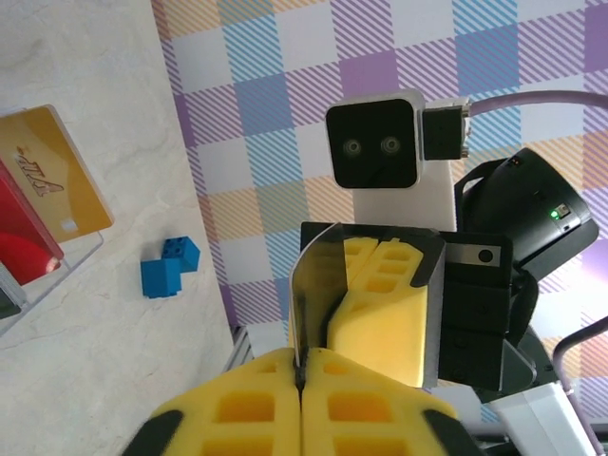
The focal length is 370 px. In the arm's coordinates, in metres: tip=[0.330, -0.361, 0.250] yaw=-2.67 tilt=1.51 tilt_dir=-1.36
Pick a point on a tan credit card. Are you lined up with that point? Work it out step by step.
Tan credit card: pixel (39, 154)
Spot straight below the gripper: left of the image
Error right in the image ≈ -0.010 m (measured in the arm's xy plane; from this camera angle, the point appears right of the landing spot)
Error up in the image ≈ 0.154 m
Image right, in the arm's axes = (cos(yaw), sin(yaw)) = (cos(-2.67), sin(-2.67)) = (-0.891, -0.454)
Image up, in the arm's axes = (-sin(yaw), cos(yaw)) = (0.454, -0.891)
Move = error right * image right + error up * image up = -0.010 * (-0.891, -0.454) + 0.154 * (0.454, -0.891) = (0.079, -0.133) m
New position = tip + move = (0.330, -0.361) + (0.079, -0.133) = (0.409, -0.494) m
Length of the move = sqrt(0.079^2 + (-0.133)^2) = 0.155 m
Lined up (within 0.02 m)? 0.155 >= 0.02, so no
